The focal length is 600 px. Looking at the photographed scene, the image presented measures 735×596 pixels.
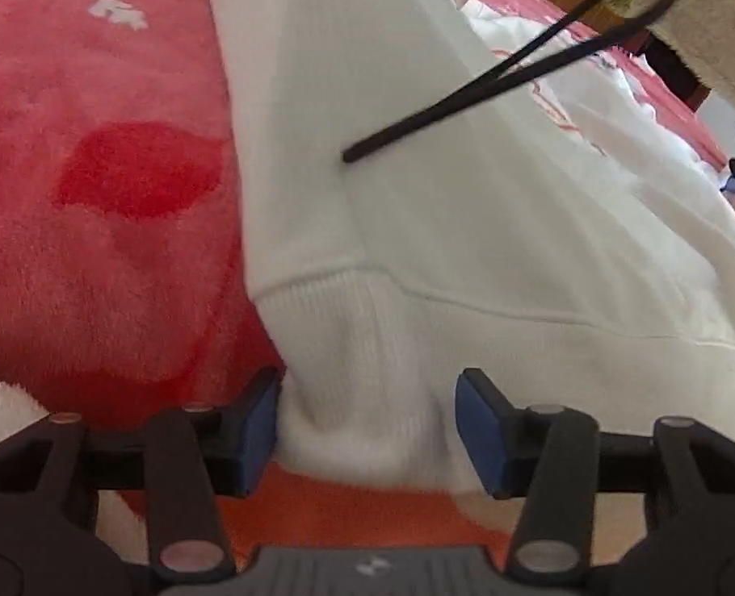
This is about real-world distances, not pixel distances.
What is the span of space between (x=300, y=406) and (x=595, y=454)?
0.251 feet

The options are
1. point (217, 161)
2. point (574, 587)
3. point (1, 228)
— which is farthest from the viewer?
point (217, 161)

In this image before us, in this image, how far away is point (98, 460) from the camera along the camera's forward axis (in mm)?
88

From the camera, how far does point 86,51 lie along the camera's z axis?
0.200 m

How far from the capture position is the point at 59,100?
6.80 inches

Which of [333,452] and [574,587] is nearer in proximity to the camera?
[574,587]

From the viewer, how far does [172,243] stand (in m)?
0.161

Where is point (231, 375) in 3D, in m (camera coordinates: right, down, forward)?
(-0.034, 0.020, 0.149)

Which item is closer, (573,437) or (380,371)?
(573,437)

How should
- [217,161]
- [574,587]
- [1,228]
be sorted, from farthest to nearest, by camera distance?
[217,161] → [1,228] → [574,587]

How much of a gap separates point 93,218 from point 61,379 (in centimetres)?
4.8

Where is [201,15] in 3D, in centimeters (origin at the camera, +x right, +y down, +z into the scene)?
(-8.6, -14.4, 27.7)

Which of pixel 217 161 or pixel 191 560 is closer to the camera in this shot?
pixel 191 560

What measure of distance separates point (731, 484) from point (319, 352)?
0.321 feet

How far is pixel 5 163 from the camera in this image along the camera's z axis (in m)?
0.148

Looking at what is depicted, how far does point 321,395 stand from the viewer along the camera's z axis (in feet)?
0.470

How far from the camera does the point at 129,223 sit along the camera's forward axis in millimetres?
157

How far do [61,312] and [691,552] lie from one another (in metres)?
0.137

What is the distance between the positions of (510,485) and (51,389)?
10.2cm

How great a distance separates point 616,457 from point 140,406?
0.104 meters

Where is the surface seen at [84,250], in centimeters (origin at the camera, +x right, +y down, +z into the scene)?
(-7.5, -1.1, 14.6)

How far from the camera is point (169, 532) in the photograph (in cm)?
6.7

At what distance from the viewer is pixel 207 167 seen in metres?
0.183
